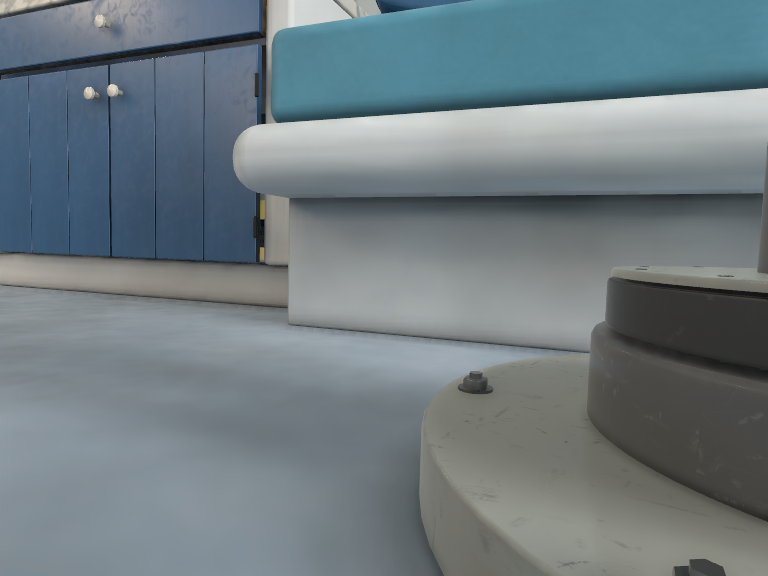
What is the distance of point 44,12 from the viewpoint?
1.434m

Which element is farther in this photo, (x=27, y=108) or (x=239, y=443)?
(x=27, y=108)

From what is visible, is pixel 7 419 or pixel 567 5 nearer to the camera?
pixel 7 419

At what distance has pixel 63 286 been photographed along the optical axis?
1530 mm

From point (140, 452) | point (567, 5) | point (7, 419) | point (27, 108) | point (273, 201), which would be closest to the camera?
point (140, 452)

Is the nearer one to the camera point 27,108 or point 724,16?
point 724,16

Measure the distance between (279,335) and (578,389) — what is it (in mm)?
574

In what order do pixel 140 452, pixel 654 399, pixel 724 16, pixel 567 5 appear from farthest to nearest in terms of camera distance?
pixel 567 5 → pixel 724 16 → pixel 140 452 → pixel 654 399

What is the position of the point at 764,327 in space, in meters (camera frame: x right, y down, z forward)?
(0.154, 0.016, 0.221)

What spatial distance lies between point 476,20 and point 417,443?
0.608m

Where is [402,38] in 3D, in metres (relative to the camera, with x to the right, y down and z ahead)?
(0.027, -0.367, 0.802)

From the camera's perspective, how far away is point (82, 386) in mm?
551

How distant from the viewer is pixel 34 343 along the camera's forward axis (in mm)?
766

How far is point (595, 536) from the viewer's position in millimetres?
199

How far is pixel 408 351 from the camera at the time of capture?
2.568ft

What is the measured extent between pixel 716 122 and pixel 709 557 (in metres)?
0.575

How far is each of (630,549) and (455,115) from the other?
25.33 inches

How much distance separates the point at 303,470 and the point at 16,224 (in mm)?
1549

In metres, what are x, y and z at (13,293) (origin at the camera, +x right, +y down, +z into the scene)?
(-0.972, 0.014, 1.428)

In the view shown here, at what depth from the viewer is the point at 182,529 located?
28.3 cm

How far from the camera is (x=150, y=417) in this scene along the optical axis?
1.510 ft

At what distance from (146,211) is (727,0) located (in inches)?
48.07

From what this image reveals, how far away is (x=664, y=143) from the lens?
2.088ft
